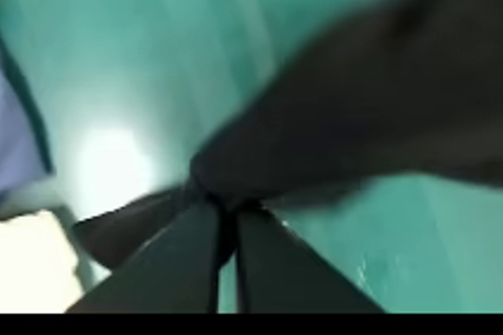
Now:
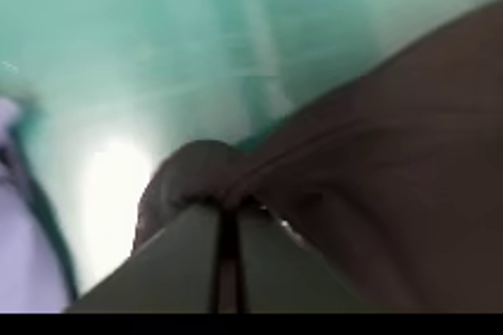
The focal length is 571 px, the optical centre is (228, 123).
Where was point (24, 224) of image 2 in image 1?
out of view
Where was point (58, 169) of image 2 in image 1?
[27, 37]
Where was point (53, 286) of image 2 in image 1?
[25, 140]
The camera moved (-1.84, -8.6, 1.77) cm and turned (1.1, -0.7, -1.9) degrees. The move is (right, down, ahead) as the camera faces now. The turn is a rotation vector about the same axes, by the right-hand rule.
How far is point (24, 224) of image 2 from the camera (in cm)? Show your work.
Same point in image 1: out of view, so can't triangulate
Depth by eye ~ 34.0 cm
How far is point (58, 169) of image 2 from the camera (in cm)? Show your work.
Same point in image 1: (27, 37)
Lens distortion: small
Without the rotation = (27, 37) rotated by (-1.1, 0.7, 1.9) degrees = (38, 42)
Parallax in y = 42 - 169 = -127 px
Pixels from centre = 42 - 123 = -81 px
Depth = (focal length * move down - pixels from centre * move ahead) / parallax = (571 * (-8.6) - (-81) * 1.77) / (-127) = (-4910.6 - (-143.37)) / (-127) = -4767.23 / (-127) = 37.5 cm
